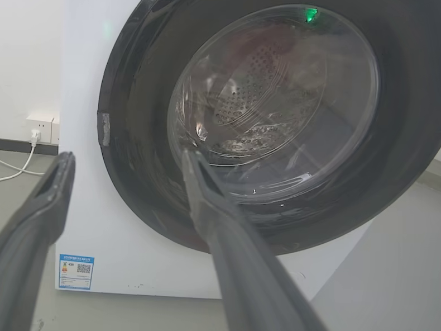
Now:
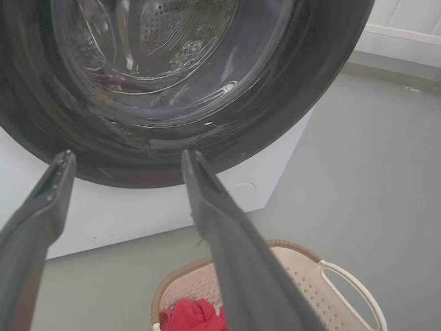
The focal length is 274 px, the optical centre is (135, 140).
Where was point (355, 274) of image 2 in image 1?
out of view
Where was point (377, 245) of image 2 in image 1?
out of view
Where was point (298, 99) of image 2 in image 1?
[363, 205]
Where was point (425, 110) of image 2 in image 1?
out of view
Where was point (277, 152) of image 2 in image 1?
[334, 249]
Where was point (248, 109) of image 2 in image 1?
[313, 203]
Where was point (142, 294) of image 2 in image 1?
out of view
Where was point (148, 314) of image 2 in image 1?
out of view
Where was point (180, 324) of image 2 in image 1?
out of view
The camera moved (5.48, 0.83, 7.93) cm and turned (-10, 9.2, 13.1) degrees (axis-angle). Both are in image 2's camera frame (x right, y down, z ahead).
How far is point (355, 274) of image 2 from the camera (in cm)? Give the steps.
Match in image 1: out of view, so can't triangulate
Depth by eye ≈ 57.4 cm
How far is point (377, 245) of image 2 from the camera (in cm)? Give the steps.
Match in image 1: out of view, so can't triangulate
Depth by eye ≈ 63.4 cm
